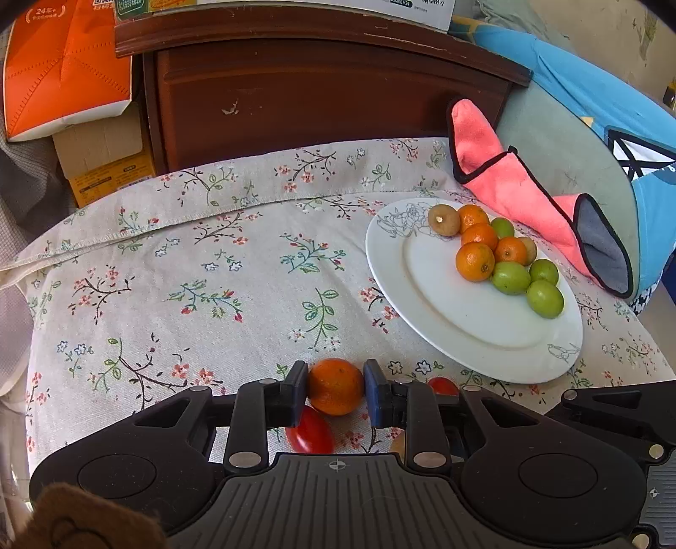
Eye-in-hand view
**If I drew a straight line from the pink cloth at (520, 185) to the dark wooden cabinet at (321, 93), how long would it be?**
Approx. 26.7 cm

**What's the distance between the red cherry tomato at (310, 430) and the small orange at (336, 386)?**
Approx. 2.5 cm

**Depth estimate for the small orange at (336, 386), please.**
Approx. 13.8 cm

